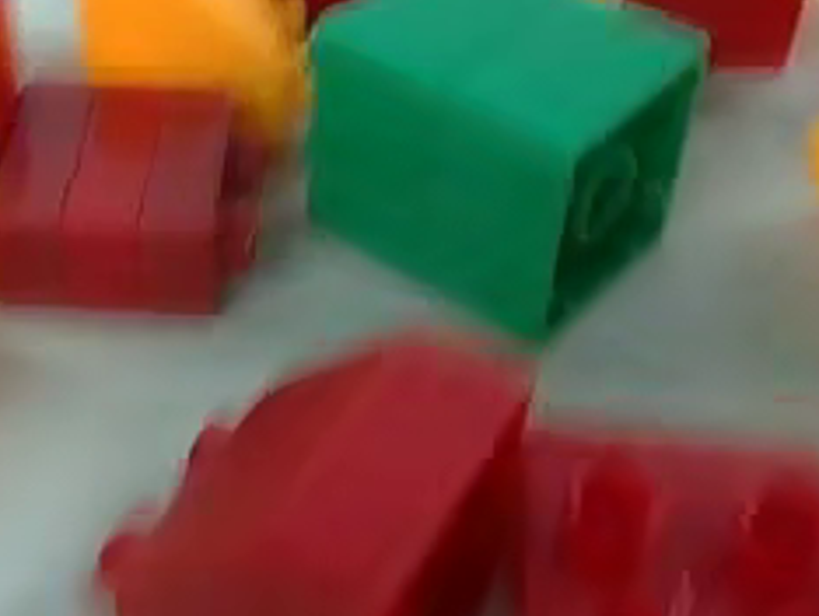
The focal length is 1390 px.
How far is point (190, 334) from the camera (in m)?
0.181
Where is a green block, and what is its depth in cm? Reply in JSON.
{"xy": [498, 134], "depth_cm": 17.0}
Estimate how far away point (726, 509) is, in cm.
12.7
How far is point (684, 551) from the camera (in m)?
0.123
